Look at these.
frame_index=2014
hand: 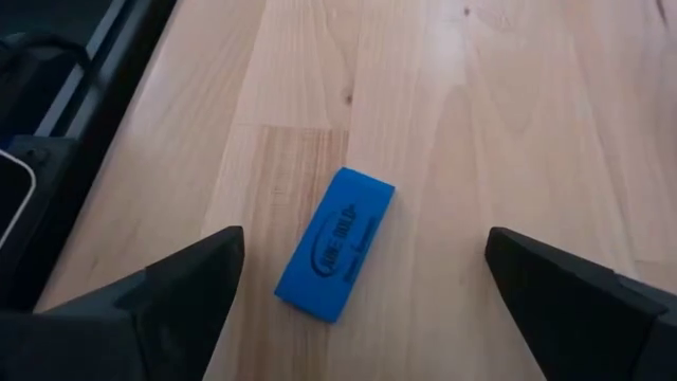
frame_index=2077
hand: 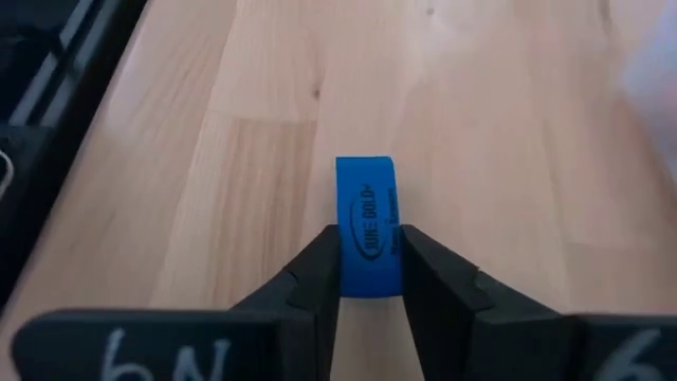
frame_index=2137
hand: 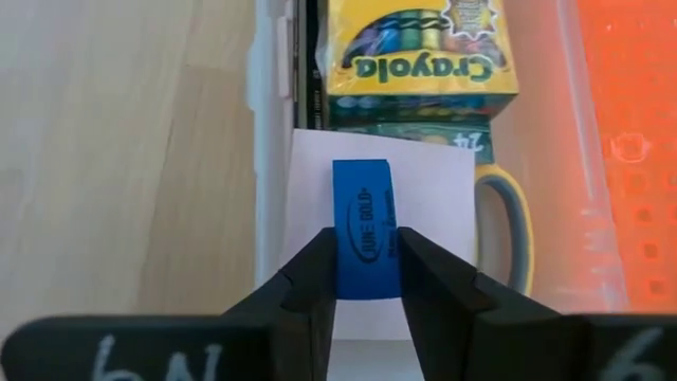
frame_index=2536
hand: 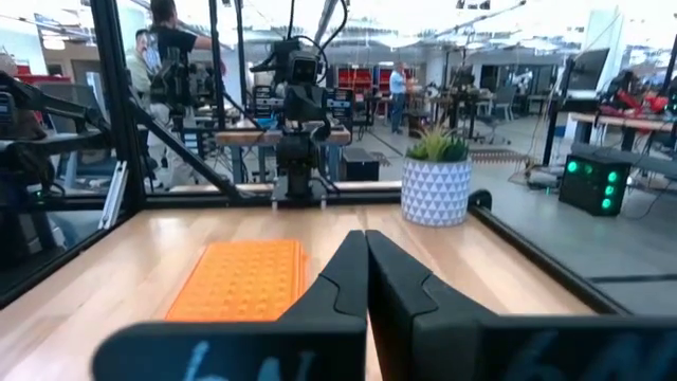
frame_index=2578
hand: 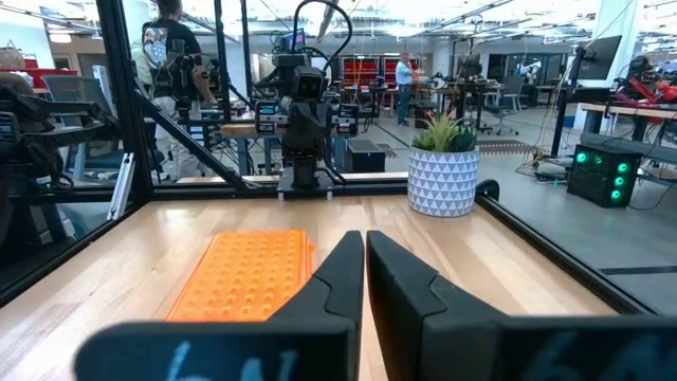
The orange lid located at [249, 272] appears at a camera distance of 36.7 cm.
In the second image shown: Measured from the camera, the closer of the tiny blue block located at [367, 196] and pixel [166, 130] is the tiny blue block located at [367, 196].
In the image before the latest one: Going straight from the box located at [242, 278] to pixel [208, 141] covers 200.1 cm.
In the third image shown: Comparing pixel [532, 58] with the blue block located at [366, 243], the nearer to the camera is the blue block located at [366, 243].
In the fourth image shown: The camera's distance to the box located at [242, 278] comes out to 37.7 cm.
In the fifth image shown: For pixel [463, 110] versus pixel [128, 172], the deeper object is pixel [463, 110].
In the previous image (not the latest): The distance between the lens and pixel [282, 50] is 62.3 cm.
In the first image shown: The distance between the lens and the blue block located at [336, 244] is 10.0 cm.
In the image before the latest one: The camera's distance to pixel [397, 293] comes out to 7.1 cm.
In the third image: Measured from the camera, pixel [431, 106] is 13.0 cm away.
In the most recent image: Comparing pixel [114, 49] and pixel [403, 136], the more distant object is pixel [403, 136].
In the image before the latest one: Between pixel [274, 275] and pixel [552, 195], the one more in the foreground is pixel [274, 275].
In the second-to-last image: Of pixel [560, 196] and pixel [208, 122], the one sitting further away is pixel [560, 196].
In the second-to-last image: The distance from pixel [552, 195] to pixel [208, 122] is 348.9 cm.
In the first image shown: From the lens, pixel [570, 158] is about 11.6 cm away.
